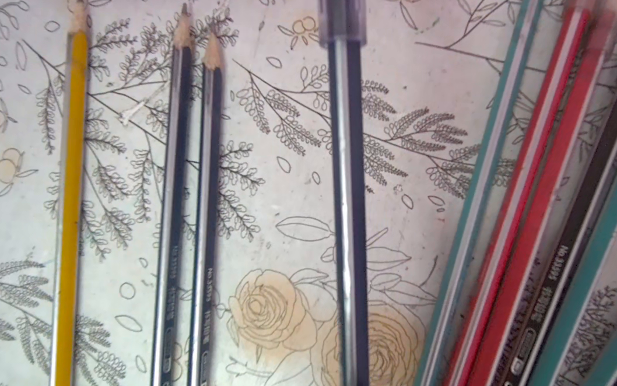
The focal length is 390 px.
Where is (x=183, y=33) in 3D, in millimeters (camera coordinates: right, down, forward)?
(-46, -57, 158)

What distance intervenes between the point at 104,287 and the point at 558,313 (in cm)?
16.6

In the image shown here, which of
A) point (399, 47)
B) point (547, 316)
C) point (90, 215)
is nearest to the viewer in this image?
point (547, 316)

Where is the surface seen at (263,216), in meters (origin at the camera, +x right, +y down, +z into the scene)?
(-0.016, 0.008, 0.151)

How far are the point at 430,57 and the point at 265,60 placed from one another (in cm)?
6.3

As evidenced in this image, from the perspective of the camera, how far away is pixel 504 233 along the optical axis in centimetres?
12.6

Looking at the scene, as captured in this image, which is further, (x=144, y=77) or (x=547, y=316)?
(x=144, y=77)

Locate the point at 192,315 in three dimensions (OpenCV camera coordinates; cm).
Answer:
(-4.1, 4.1, 14.7)

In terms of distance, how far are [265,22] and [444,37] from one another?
6.9 cm

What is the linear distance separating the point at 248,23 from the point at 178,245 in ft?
0.276

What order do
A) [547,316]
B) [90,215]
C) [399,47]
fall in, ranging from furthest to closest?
[90,215] > [399,47] > [547,316]

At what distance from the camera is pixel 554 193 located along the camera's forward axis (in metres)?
0.124

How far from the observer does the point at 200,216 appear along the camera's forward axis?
0.151m

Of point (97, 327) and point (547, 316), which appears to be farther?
point (97, 327)

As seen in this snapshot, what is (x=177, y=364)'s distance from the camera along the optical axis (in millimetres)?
152

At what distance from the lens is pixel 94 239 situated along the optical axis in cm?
16.4

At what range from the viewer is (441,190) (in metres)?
0.137

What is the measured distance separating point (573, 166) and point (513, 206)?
0.088 ft

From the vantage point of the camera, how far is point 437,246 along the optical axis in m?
0.136

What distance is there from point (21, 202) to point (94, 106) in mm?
46

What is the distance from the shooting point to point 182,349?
0.153 m

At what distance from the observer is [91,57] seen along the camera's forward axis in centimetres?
17.1

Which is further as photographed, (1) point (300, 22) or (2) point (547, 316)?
(1) point (300, 22)
